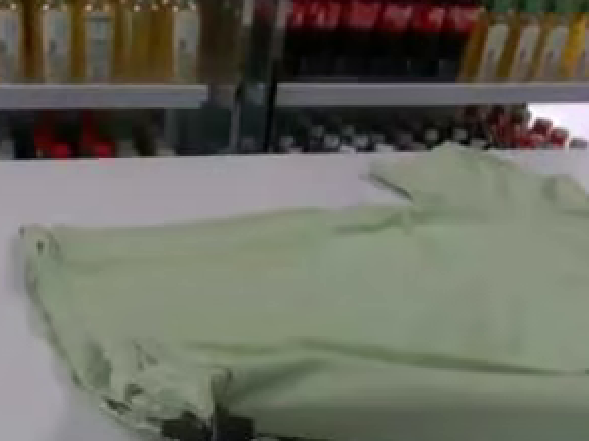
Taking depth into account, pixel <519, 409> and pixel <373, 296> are 15.2 centimetres apart.
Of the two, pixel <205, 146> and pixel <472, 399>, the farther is pixel <205, 146>.
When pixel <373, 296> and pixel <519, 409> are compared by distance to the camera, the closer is pixel <519, 409>.
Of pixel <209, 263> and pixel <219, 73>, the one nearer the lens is pixel <209, 263>.
